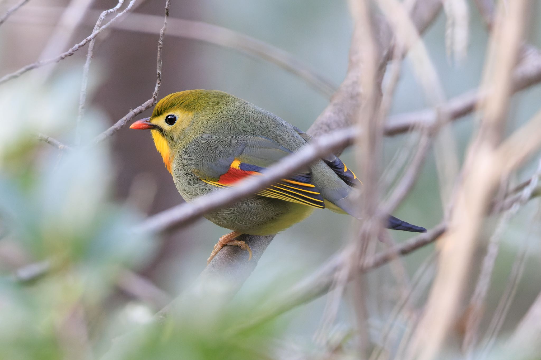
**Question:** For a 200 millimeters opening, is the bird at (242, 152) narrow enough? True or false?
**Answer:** True.

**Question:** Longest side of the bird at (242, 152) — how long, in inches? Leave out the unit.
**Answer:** 5.3

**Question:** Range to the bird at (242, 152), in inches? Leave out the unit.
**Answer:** 13.0

